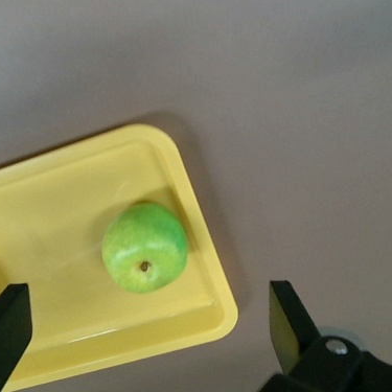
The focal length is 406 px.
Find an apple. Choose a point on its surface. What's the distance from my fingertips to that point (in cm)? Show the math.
Where the fingertips would meet: at (150, 290), depth ≈ 16.4 cm
Apple: at (143, 247), depth ≈ 35.8 cm
Forward = object depth - fingertip depth = 35.8 - 16.4 = 19.4 cm
Right of the fingertips ≈ -1.9 cm
Down from the fingertips ≈ 3.3 cm
Total distance = √(forward² + right² + down²) = √(19.4² + (-1.9)² + 3.3²) = 19.8 cm
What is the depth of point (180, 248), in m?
0.372
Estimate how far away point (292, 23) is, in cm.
35.4
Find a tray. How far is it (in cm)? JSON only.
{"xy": [48, 204], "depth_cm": 42.0}
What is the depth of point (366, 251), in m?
0.438
